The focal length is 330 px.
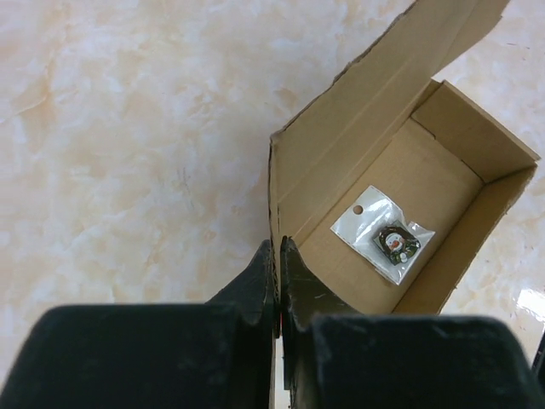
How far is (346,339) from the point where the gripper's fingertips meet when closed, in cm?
11.8

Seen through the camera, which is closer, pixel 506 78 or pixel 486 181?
pixel 486 181

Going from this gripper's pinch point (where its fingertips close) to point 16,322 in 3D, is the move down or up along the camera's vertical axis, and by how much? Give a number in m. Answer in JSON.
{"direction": "down", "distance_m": 0.067}

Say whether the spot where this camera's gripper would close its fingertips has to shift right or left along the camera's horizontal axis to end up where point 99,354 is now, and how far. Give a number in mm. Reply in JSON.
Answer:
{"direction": "left", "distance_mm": 18}

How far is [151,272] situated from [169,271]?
0.53 inches

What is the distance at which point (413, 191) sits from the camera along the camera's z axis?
272 millimetres

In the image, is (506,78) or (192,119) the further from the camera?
(506,78)

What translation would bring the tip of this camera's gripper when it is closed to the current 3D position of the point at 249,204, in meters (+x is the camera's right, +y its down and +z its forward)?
(-0.023, -0.020, 0.120)

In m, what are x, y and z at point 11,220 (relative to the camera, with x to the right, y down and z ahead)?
(-0.205, 0.012, 0.254)

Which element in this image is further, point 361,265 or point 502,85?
point 502,85

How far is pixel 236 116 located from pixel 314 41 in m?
0.102

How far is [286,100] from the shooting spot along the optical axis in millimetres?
288

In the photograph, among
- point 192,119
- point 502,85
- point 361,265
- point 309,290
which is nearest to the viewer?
point 309,290

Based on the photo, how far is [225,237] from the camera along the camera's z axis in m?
0.263

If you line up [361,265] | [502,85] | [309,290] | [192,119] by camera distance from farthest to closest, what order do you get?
[502,85] > [192,119] > [361,265] > [309,290]

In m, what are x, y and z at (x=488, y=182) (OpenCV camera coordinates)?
(0.176, -0.018, 0.274)

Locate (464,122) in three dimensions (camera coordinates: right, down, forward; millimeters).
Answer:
(143, -63, 251)

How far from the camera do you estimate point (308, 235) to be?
25.5 centimetres

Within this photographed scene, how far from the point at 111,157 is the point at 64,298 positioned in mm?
114

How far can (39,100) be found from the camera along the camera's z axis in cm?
27.4

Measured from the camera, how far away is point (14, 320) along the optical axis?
24.1 centimetres

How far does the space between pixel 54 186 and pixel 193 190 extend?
110mm

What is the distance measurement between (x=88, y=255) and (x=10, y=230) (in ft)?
0.206

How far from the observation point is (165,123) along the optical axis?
0.910 feet

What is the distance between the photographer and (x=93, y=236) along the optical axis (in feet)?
0.841

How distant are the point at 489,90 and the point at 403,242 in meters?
0.171

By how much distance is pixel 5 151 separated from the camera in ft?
0.867
